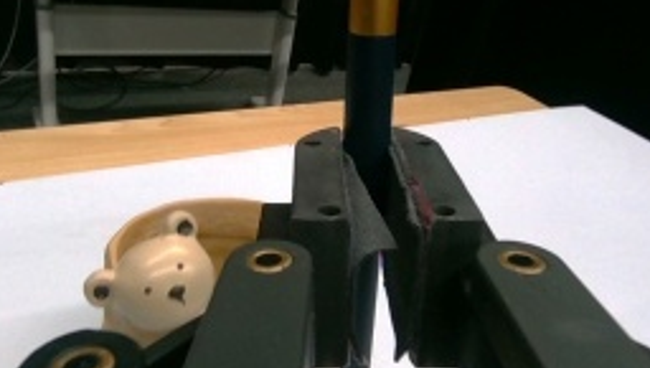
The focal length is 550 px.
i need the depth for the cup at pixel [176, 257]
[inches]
6.0 inches
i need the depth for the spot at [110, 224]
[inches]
12.3 inches
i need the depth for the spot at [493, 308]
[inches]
2.7 inches
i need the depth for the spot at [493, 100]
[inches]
26.1 inches
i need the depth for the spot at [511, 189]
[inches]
17.4 inches
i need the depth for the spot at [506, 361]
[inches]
2.5 inches
